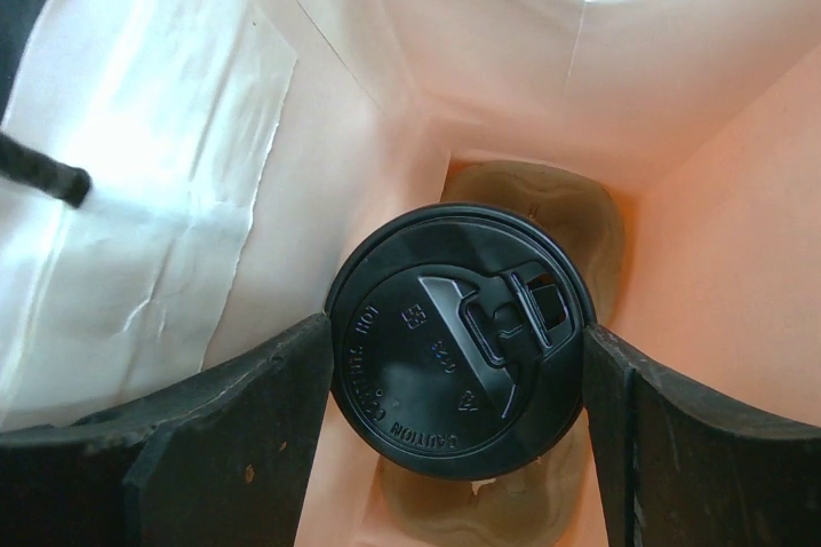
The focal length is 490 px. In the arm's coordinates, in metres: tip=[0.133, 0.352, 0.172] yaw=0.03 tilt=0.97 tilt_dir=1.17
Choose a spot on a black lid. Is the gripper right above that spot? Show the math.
Black lid: at (457, 306)
Spot straight below the gripper: (455, 328)
Error right in the image ~ -0.001 m
Error up in the image ~ 0.007 m
Image right, in the arm's axes = (cos(yaw), sin(yaw)) = (cos(0.03), sin(0.03)) = (1.000, 0.030)
Image up, in the arm's axes = (-sin(yaw), cos(yaw)) = (-0.030, 1.000)
Move = error right * image right + error up * image up = -0.001 * (1.000, 0.030) + 0.007 * (-0.030, 1.000) = (-0.001, 0.007) m
Target = tip + move = (0.133, 0.352) + (-0.001, 0.007) = (0.132, 0.359) m
Length of the move = sqrt((-0.001)**2 + 0.007**2) = 0.007 m
Lined up (within 0.02 m)? 0.007 < 0.02, so yes
